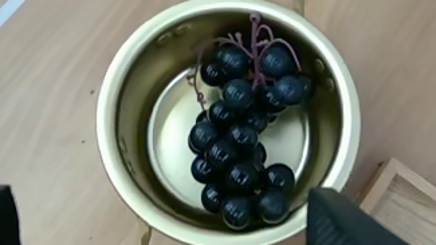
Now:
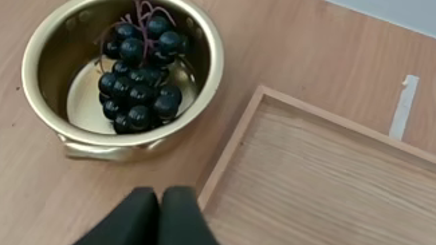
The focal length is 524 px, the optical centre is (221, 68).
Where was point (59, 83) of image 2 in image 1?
[142, 106]
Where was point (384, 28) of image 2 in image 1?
out of view
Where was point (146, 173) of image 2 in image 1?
hidden
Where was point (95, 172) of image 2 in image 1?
hidden
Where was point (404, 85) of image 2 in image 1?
out of view
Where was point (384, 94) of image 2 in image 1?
out of view
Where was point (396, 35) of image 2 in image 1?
out of view
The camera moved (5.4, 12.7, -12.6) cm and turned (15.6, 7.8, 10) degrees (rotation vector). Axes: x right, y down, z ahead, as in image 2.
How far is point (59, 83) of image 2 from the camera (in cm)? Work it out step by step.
Match in image 1: (142, 106)
Lens distortion: small
Without the rotation = (142, 106) rotated by (-15.6, -7.8, -10) degrees = (81, 281)
Disparity in y = 281 - 83 = 198 px
Pixels from centre = 281 - 68 = 213 px
Depth = (focal length × move down - pixels from centre × move ahead) / disparity = (524 × 12.7 - 213 × (-12.6)) / 198 = (6654.8 - (-2683.8)) / 198 = 9338.6 / 198 = 47.2 cm
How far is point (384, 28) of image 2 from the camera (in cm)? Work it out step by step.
Match in image 1: out of view, so can't triangulate
Estimated depth ≈ 54.7 cm
